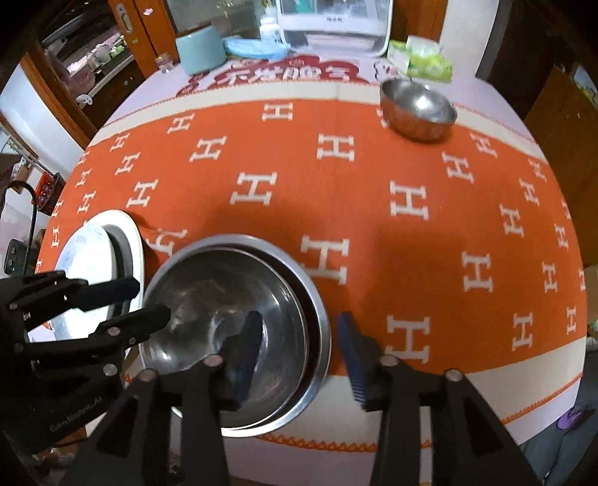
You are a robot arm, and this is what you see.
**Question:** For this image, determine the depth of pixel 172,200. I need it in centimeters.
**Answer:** 24.7

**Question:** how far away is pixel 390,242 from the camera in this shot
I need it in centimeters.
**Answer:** 21.1

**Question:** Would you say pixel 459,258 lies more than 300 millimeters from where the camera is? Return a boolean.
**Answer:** False

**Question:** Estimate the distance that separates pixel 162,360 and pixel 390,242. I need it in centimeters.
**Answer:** 22.5

